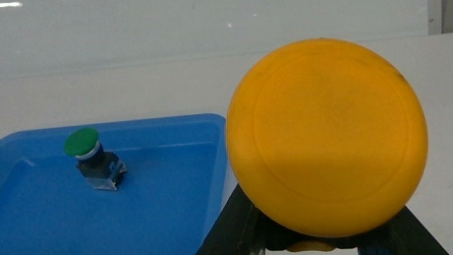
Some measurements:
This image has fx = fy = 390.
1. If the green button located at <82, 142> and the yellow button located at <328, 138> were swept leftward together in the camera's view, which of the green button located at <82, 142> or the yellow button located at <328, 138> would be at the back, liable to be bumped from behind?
The yellow button
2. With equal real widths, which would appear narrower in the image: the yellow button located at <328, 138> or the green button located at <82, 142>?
The green button
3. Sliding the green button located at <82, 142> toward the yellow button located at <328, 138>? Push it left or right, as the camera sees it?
Right
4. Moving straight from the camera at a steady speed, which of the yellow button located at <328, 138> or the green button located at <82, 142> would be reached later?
The green button
